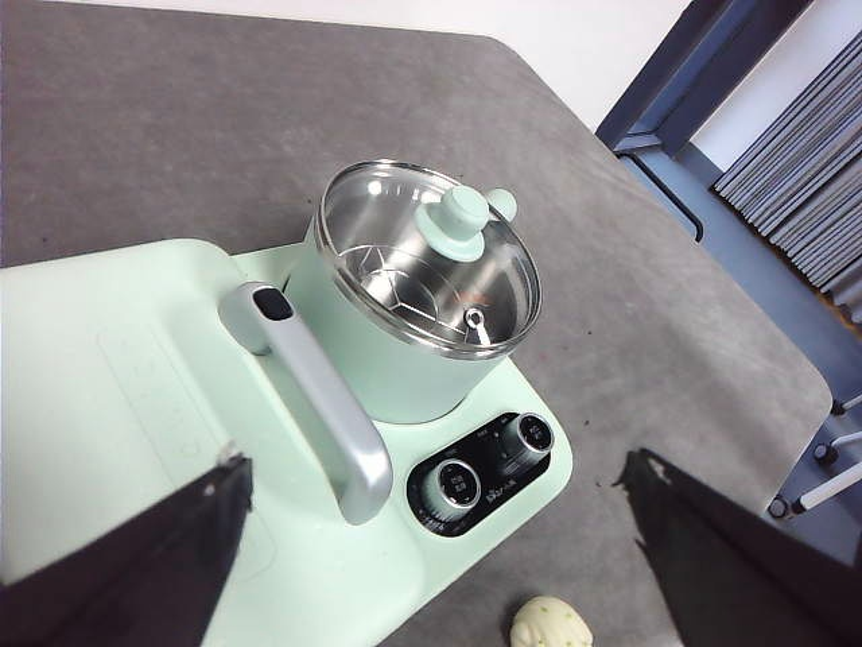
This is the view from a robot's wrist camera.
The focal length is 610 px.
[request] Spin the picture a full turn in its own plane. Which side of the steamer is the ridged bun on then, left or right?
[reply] Right.
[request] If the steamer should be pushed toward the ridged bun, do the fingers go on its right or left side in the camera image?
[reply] Left.
